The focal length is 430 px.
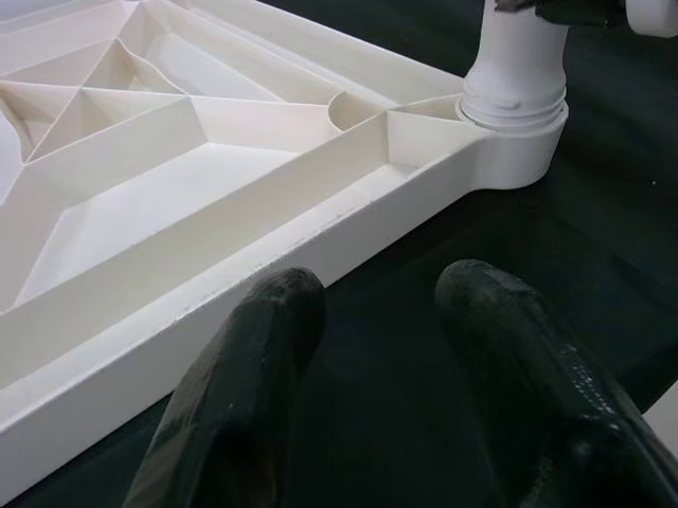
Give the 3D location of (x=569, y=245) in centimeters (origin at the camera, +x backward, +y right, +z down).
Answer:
(-19.6, 10.1, -0.5)

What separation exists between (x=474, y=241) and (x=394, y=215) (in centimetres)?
4.0

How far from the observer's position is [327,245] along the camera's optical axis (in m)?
0.18

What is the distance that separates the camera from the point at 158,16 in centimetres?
41.8

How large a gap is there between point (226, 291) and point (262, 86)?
0.21 meters

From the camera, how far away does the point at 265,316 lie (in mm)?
71

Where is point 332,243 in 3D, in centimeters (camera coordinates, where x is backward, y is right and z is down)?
(-18.1, -0.5, -0.5)

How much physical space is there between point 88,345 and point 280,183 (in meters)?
0.11

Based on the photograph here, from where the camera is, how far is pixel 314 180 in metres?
0.22

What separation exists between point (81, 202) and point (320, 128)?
14.9cm

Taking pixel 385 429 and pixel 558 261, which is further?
pixel 558 261

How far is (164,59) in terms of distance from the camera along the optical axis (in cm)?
38.1

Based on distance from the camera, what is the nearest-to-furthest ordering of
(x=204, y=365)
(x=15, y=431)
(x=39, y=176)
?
1. (x=204, y=365)
2. (x=15, y=431)
3. (x=39, y=176)

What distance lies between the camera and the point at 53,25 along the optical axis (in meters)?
0.41

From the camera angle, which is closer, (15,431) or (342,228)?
(15,431)

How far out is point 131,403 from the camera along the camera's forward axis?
15.6 centimetres

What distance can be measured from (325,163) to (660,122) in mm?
193

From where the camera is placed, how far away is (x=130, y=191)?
259 mm

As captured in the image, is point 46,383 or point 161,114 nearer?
point 46,383

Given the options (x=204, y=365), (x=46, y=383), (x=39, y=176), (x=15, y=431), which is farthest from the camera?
(x=39, y=176)

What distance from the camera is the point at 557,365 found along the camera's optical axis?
61 millimetres

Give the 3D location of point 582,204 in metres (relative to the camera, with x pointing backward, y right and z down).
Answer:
(-0.211, 0.116, -0.025)

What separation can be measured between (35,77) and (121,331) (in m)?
0.26
